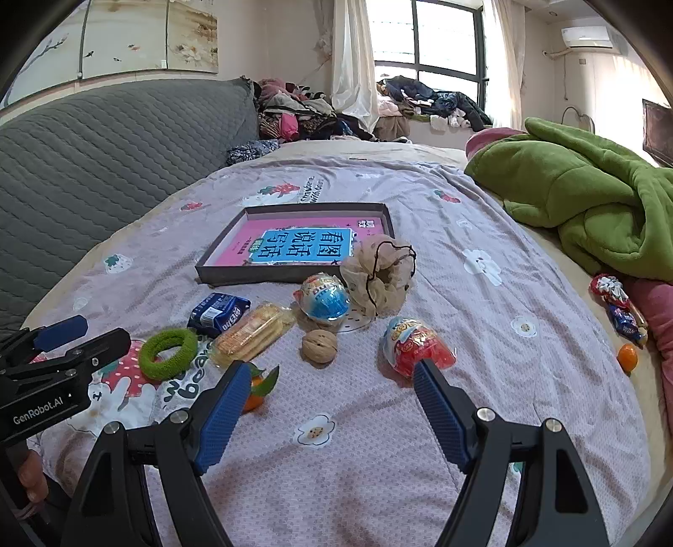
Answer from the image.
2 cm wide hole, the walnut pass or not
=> no
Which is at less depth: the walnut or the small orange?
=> the small orange
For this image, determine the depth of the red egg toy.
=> 20.7 cm
